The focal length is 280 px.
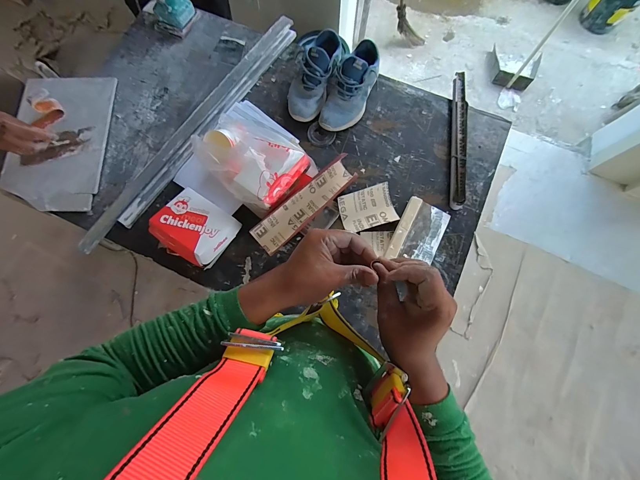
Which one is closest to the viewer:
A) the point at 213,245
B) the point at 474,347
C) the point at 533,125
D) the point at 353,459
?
the point at 353,459

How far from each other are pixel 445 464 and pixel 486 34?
8.627 feet

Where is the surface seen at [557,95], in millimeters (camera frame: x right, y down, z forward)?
(1646, -997, 1956)

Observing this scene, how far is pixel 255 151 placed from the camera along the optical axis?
0.655 m

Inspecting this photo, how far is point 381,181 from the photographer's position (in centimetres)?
76.9

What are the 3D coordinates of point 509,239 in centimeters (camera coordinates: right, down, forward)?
(101.1, -0.3, 151.1)

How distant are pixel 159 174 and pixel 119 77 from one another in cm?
35.4

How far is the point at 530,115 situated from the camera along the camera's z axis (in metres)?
1.864

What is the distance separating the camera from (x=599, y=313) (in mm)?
1381

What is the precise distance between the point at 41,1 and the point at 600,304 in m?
3.613

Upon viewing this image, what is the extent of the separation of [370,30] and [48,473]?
2.515 meters

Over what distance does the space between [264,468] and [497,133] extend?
0.939m

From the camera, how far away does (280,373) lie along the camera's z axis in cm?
31.4

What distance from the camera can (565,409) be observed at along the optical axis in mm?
1321

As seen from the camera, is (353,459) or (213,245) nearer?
(353,459)

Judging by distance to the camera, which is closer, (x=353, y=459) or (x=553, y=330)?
(x=353, y=459)

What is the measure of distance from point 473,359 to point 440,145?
109.4 cm

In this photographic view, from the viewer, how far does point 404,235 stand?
71.9 centimetres

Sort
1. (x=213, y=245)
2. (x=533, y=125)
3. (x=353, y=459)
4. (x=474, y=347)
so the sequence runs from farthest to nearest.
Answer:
(x=533, y=125) → (x=474, y=347) → (x=213, y=245) → (x=353, y=459)

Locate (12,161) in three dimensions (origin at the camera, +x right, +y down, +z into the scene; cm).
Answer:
(-84.2, -21.4, 77.5)

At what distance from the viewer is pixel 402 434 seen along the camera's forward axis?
0.279 meters

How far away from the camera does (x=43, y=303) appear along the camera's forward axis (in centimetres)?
144.9

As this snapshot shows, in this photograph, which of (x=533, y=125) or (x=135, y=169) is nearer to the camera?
(x=135, y=169)
